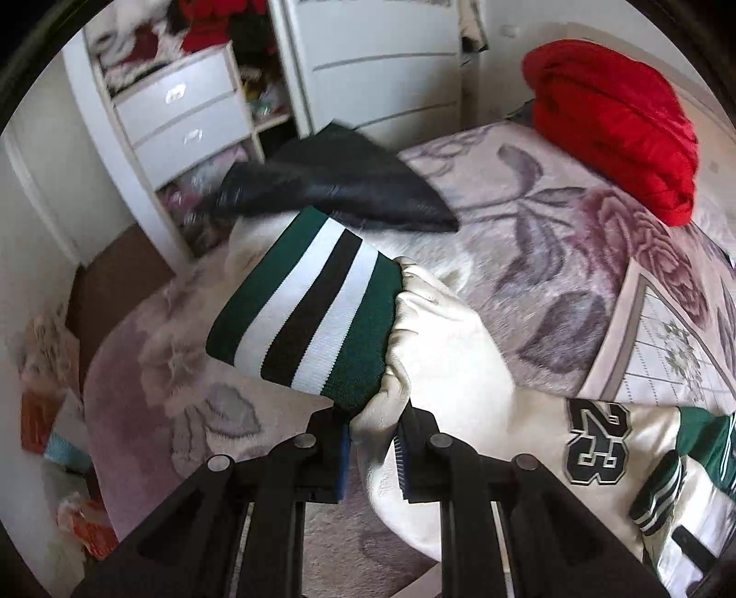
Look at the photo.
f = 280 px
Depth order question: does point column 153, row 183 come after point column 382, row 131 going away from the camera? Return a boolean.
false

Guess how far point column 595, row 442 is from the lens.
21.3 centimeters

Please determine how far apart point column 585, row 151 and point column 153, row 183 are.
137.6 centimeters

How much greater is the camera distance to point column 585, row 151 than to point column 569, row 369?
26.7 centimeters

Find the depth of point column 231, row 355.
8.8 centimeters

